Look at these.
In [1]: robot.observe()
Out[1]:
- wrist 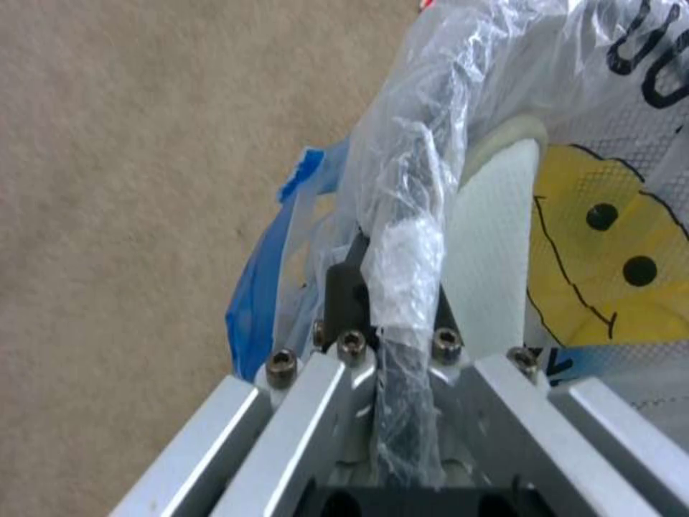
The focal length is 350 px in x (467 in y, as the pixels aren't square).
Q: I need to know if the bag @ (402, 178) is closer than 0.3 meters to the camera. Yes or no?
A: Yes.
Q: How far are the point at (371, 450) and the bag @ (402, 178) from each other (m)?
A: About 0.062 meters.
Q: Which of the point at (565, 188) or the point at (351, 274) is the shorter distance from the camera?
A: The point at (351, 274).
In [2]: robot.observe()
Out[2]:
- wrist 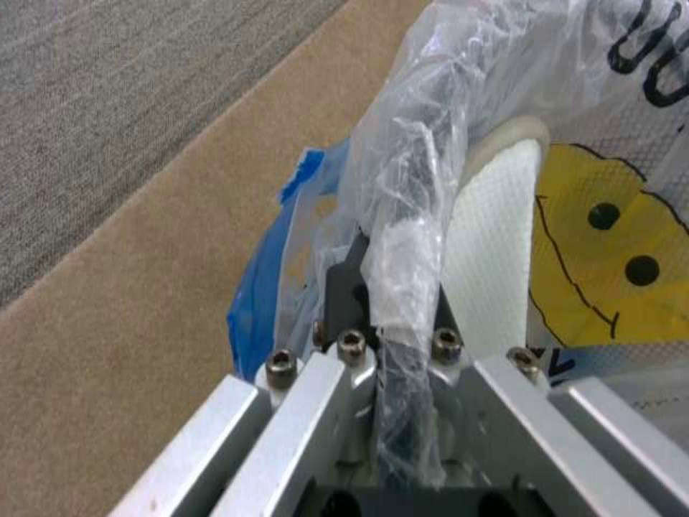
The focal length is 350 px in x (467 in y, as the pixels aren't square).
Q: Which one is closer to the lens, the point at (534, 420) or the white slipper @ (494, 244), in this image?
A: The point at (534, 420).
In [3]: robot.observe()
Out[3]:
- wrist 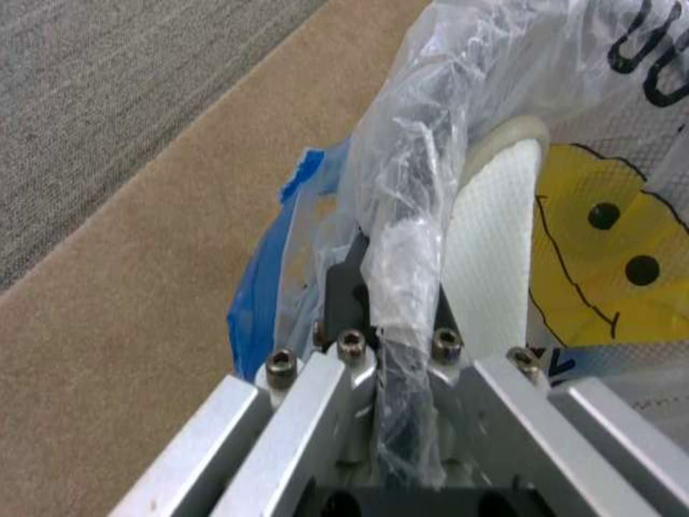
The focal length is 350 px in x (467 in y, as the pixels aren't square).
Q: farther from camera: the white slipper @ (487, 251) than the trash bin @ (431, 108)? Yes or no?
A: Yes.
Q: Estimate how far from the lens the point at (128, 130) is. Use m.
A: About 0.476 meters.
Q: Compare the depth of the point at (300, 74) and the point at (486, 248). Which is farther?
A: The point at (300, 74).
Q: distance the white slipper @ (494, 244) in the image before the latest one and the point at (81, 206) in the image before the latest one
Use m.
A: About 0.489 meters.
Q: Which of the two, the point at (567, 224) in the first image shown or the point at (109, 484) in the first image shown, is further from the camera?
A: The point at (109, 484) in the first image shown.
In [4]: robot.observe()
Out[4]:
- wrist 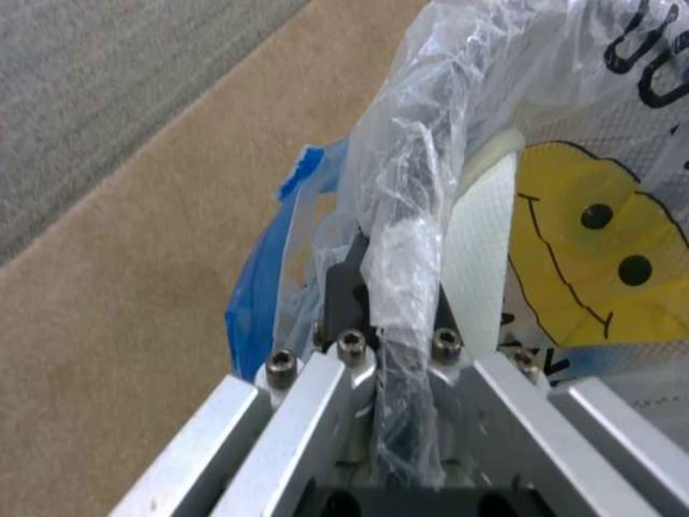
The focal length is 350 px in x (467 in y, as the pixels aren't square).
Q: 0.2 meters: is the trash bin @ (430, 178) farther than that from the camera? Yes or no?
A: No.
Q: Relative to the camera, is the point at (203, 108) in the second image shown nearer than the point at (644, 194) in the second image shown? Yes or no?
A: No.
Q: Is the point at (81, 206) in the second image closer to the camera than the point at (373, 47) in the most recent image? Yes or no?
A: Yes.
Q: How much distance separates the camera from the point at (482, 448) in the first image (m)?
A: About 0.086 meters.
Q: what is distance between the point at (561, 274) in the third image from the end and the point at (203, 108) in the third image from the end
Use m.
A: About 0.511 meters.
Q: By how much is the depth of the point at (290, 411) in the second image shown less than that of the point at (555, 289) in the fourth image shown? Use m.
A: 0.139 meters.
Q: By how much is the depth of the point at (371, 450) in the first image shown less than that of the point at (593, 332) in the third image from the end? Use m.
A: 0.109 meters.
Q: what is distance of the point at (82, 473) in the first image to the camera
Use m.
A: About 0.303 meters.
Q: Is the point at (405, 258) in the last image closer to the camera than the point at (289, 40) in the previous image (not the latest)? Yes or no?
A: Yes.
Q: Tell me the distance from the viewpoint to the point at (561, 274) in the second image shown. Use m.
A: About 0.216 meters.
